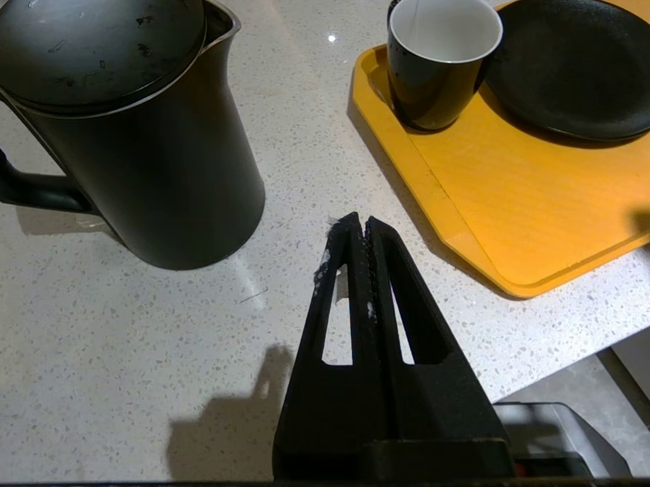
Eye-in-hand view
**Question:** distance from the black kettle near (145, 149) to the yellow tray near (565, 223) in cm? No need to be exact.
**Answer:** 34 centimeters

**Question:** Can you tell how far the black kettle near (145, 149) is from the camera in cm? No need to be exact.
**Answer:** 25 centimeters

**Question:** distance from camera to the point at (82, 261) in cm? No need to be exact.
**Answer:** 38 centimeters

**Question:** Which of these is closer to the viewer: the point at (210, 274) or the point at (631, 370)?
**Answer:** The point at (210, 274)

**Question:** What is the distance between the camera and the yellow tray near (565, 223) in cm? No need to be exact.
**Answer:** 38 centimeters

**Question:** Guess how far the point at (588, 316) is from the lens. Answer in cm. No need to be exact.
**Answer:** 34 centimeters

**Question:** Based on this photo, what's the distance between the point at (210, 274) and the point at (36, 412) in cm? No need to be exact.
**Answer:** 17 centimeters

